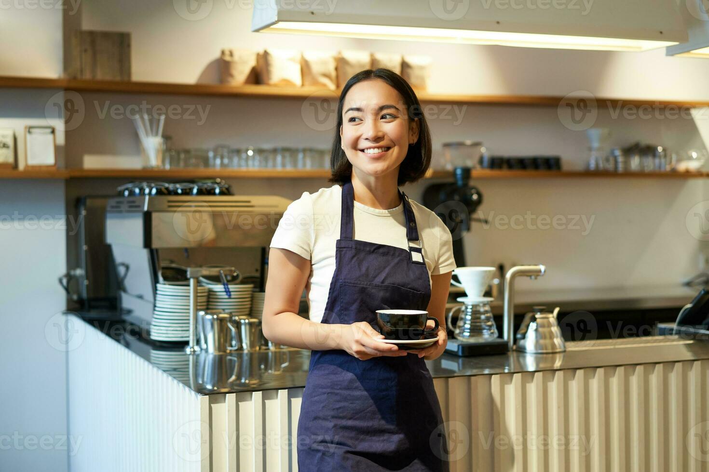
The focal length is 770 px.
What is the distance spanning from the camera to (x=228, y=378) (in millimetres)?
2070

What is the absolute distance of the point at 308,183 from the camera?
15.7ft

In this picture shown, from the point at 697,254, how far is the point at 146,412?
4787 mm

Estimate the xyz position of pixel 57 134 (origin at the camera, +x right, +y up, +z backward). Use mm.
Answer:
(-1533, 526, -3982)

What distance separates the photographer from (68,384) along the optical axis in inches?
154

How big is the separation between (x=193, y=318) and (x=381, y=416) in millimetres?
1116

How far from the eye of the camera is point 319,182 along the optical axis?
4781mm

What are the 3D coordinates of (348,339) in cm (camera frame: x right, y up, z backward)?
(-1, -20, -148)

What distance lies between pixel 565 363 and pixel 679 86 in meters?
4.19

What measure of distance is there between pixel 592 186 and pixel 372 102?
167 inches

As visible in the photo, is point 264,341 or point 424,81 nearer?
point 264,341

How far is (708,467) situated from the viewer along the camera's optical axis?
2430 mm

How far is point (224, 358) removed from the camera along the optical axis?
243cm

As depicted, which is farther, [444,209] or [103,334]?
[444,209]

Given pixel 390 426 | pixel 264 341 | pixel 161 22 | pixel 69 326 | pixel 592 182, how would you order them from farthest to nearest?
pixel 592 182, pixel 161 22, pixel 69 326, pixel 264 341, pixel 390 426

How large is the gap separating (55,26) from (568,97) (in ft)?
10.7

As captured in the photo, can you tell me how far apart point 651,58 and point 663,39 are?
11.6 feet

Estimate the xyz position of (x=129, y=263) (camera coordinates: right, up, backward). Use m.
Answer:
(-0.96, -0.12, -3.31)

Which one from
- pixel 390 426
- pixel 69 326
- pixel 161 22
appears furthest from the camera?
pixel 161 22

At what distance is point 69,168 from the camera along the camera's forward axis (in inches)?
167

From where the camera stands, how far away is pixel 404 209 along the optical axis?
1721mm

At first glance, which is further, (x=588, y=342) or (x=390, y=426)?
(x=588, y=342)

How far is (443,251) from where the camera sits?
1.76 meters
